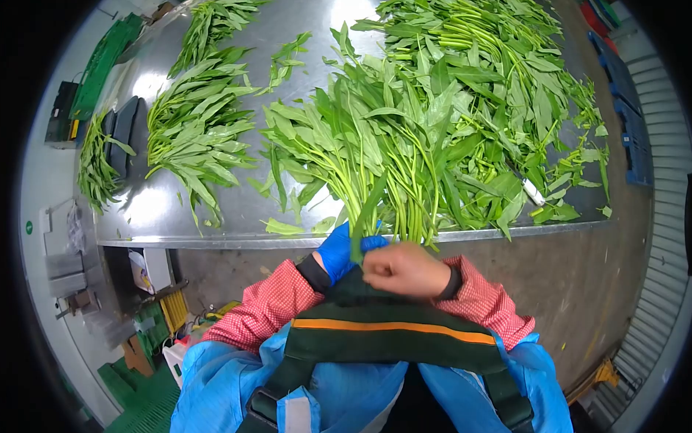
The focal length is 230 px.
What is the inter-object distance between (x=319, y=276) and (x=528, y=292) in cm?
141.4

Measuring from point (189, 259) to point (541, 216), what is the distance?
2.24 metres

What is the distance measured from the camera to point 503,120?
36.0 cm

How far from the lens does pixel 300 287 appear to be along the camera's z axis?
0.31 m

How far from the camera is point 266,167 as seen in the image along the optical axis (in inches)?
18.70

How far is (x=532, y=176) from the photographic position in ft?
1.31

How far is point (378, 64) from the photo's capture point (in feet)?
1.37

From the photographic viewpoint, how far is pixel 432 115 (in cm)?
40.3

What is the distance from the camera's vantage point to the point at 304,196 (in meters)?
0.48

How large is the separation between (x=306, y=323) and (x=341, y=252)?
0.14 metres

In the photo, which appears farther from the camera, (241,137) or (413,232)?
(241,137)

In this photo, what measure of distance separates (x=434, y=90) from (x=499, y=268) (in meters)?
1.18

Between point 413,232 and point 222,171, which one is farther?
point 222,171

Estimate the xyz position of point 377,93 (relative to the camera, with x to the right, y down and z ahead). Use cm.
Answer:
(6.1, -25.8, 41.7)

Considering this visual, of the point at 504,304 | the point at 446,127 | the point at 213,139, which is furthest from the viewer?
the point at 213,139

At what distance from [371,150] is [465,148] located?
0.20m

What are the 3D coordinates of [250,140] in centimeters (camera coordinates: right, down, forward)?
(-22.8, -18.1, 48.0)

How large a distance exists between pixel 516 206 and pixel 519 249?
2.899 ft

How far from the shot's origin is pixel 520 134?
37.3 cm

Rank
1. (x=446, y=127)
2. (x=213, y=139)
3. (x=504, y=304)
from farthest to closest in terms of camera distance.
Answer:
(x=213, y=139)
(x=446, y=127)
(x=504, y=304)

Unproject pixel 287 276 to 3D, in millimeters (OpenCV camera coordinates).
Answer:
(-87, 87, 316)

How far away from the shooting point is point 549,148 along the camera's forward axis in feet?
1.31
